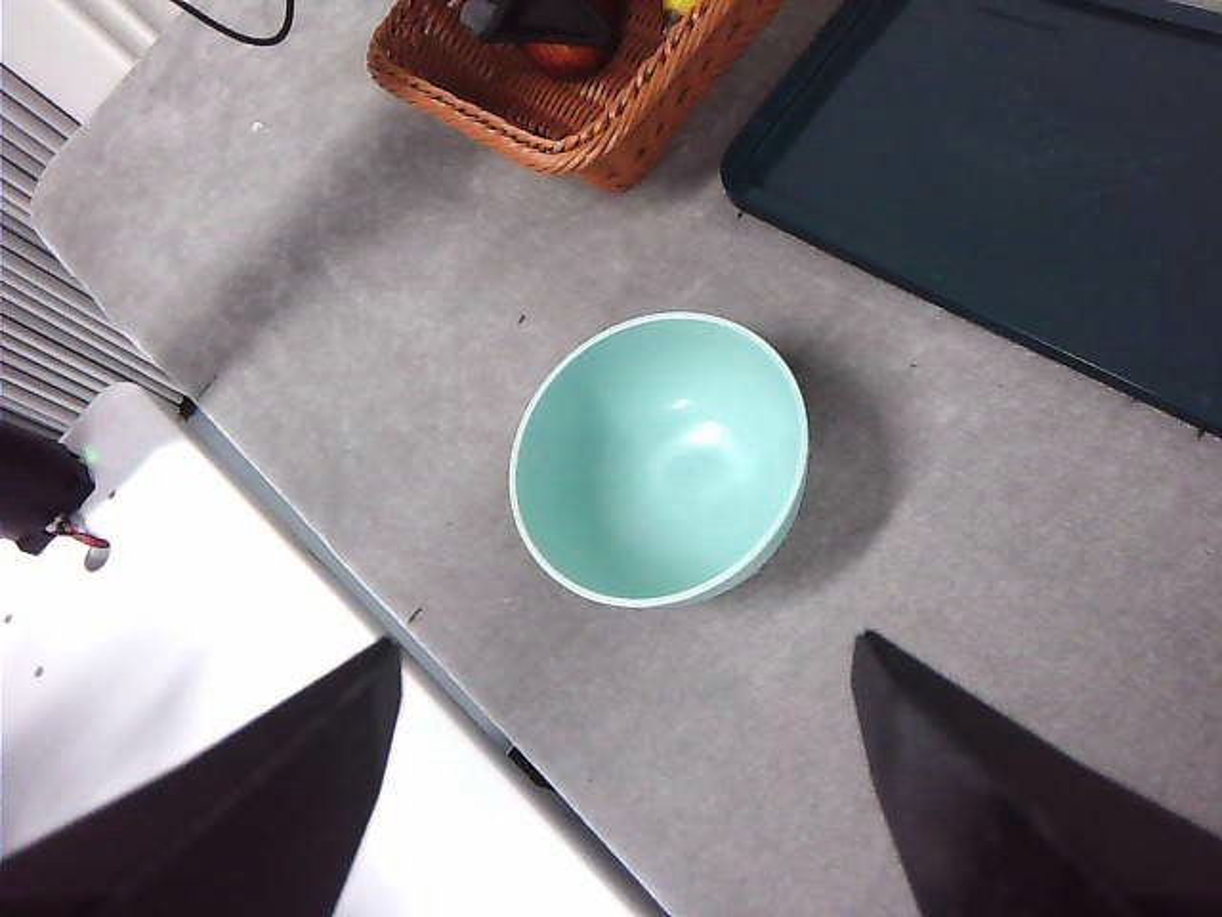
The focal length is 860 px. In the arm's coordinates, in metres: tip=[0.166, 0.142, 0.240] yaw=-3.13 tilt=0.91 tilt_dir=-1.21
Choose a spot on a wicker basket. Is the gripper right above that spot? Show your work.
Wicker basket: at (604, 128)
Where the gripper would land: (876, 801)
Offset right in the image ≈ -0.075 m
Offset up in the image ≈ 0.279 m
Image right, in the arm's axes = (cos(yaw), sin(yaw)) = (cos(-3.13), sin(-3.13)) = (-1.000, -0.012)
Image up, in the arm's axes = (-sin(yaw), cos(yaw)) = (0.012, -1.000)
Move = offset right × image right + offset up × image up = -0.075 × (-1.000, -0.012) + 0.279 × (0.012, -1.000) = (0.078, -0.278) m
Target = tip + move = (0.166, 0.142) + (0.078, -0.278) = (0.244, -0.136) m
Distance to move = √(0.078² + (-0.278)²) = 0.289 m
Lined up (within 0.02 m)? 0.289 ≥ 0.02, so no
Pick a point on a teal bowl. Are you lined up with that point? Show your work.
Teal bowl: at (659, 447)
Where the gripper would land: (876, 801)
Offset right in the image ≈ -0.071 m
Offset up in the image ≈ 0.143 m
Image right, in the arm's axes = (cos(yaw), sin(yaw)) = (cos(-3.13), sin(-3.13)) = (-1.000, -0.012)
Image up, in the arm's axes = (-sin(yaw), cos(yaw)) = (0.012, -1.000)
Move = offset right × image right + offset up × image up = -0.071 × (-1.000, -0.012) + 0.143 × (0.012, -1.000) = (0.073, -0.142) m
Target = tip + move = (0.166, 0.142) + (0.073, -0.142) = (0.239, 0.000) m
Distance to move = √(0.073² + (-0.142)²) = 0.160 m
Lined up (within 0.02 m)? 0.160 ≥ 0.02, so no
